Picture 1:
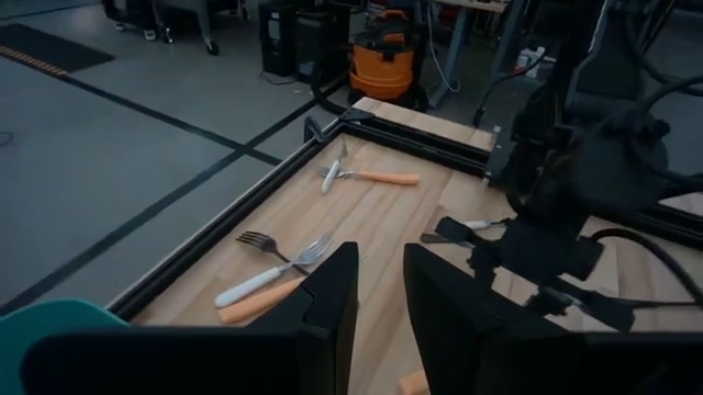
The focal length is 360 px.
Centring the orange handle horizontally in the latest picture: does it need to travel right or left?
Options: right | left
right

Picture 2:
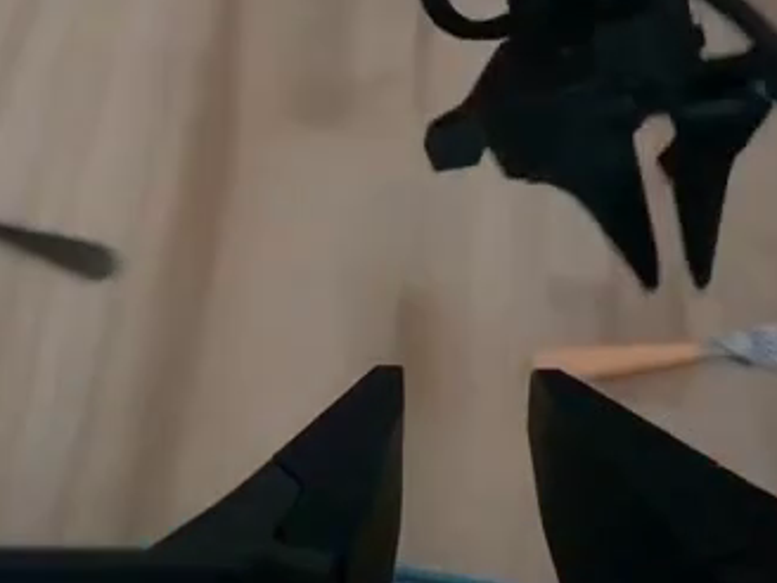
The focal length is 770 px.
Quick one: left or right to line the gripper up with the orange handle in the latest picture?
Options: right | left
right

